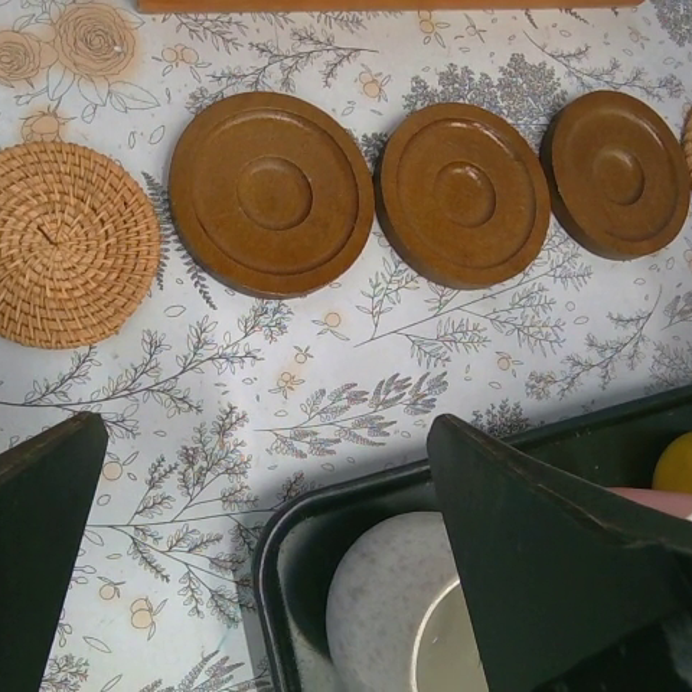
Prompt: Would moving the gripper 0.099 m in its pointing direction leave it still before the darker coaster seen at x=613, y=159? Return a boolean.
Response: True

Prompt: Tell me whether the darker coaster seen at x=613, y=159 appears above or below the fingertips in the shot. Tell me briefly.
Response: The darker coaster seen at x=613, y=159 appears above the fingertips in the shot.

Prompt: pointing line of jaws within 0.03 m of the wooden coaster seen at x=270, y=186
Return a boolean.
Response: False

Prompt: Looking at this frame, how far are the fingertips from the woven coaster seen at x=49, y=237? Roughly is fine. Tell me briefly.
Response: About 0.17 m straight-line.

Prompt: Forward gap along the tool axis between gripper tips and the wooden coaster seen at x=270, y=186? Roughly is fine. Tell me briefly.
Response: Around 0.17 m to go.

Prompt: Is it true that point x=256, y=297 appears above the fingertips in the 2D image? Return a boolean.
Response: True.

